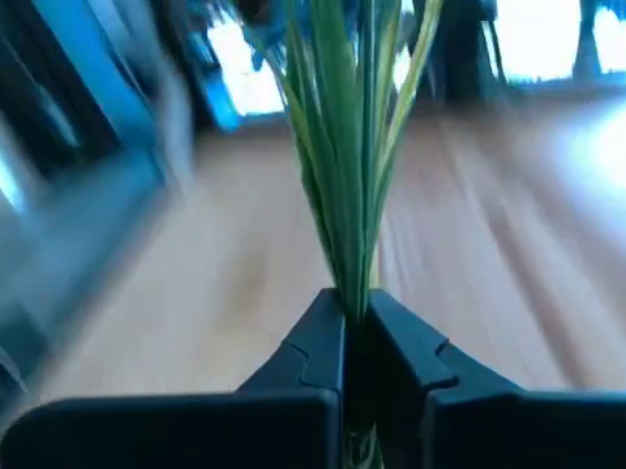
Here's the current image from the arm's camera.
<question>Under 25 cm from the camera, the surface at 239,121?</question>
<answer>No</answer>
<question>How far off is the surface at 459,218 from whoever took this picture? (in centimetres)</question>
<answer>Around 36.8 cm.</answer>
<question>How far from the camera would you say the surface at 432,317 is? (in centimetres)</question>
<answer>Approximately 27.8 cm.</answer>
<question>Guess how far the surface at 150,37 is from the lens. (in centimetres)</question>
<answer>53.5 cm from the camera.</answer>
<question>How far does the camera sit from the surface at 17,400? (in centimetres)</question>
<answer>Roughly 25.5 cm from the viewpoint.</answer>
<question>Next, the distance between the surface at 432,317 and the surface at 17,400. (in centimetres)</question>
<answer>Just about 26.2 cm.</answer>
